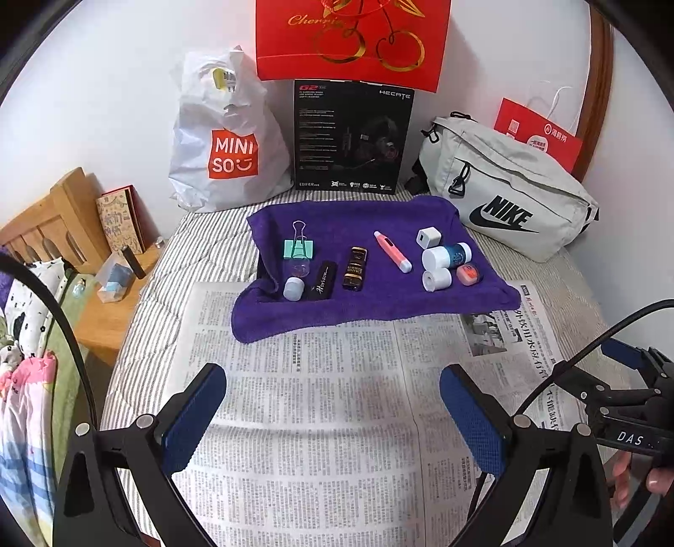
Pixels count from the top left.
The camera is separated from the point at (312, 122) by 38.9 centimetres.
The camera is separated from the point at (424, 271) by 36.8 centimetres.
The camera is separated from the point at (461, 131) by 34.8 centimetres.
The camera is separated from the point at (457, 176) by 39.2 centimetres.
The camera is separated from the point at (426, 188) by 52.5 centimetres.
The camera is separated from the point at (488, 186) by 37.8 centimetres.
